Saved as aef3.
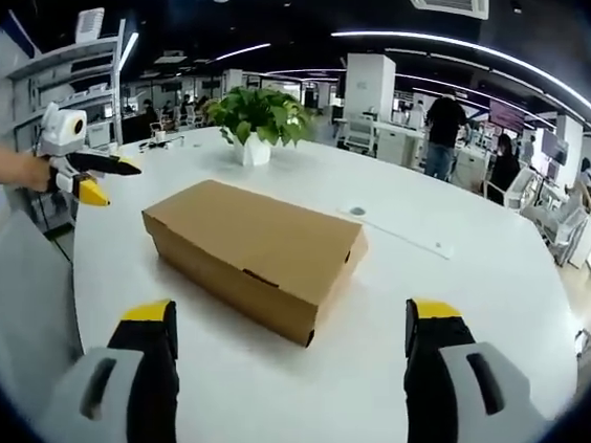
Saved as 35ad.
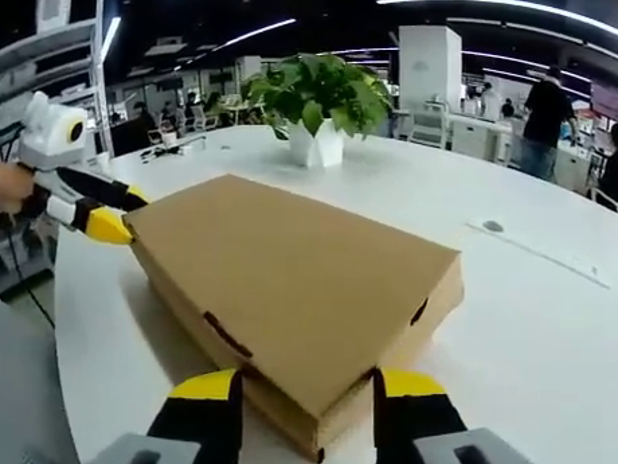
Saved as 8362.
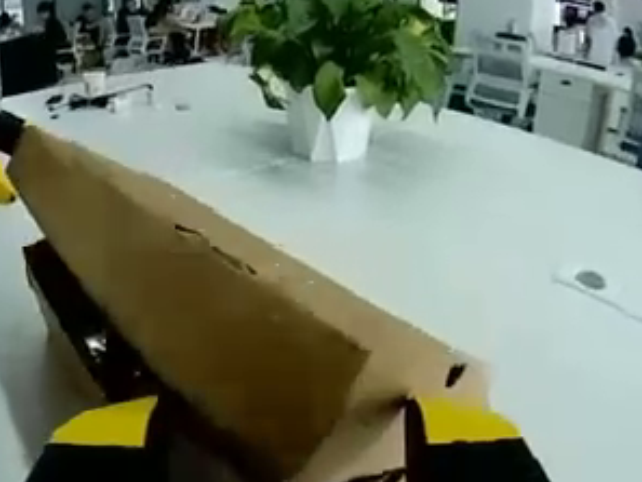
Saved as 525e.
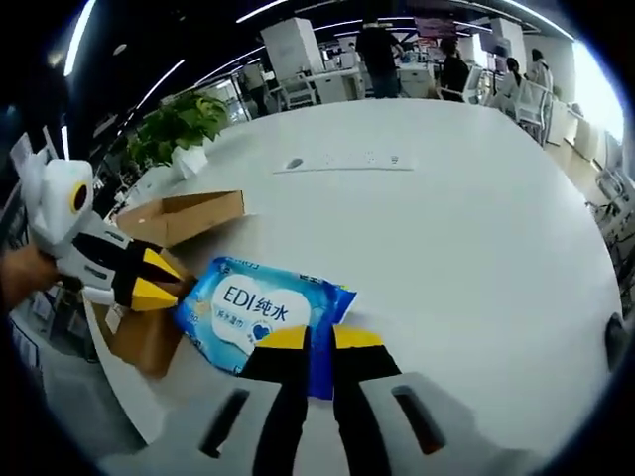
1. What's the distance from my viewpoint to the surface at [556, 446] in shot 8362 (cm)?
26.9 cm
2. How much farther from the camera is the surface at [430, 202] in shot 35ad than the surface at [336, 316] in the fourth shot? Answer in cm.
34.5 cm
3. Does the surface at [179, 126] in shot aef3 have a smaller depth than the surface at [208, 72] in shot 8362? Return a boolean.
false
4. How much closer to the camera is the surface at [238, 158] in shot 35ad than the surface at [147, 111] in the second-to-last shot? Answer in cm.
14.5 cm
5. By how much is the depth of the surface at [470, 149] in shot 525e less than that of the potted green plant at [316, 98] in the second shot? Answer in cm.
25.1 cm
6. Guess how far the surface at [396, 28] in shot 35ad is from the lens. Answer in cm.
448.2 cm
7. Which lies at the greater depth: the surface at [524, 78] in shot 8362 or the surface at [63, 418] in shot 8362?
the surface at [524, 78] in shot 8362
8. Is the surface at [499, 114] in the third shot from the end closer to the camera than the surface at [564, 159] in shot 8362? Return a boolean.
false
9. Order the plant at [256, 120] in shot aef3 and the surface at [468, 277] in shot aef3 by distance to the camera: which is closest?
the surface at [468, 277] in shot aef3
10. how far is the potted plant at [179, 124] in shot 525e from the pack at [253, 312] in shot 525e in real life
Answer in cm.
62.9 cm
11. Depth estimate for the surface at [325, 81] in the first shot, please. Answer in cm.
518.6 cm
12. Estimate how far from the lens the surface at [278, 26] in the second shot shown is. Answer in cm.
453.1 cm
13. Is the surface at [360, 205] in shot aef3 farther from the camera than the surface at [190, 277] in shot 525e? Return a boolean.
true
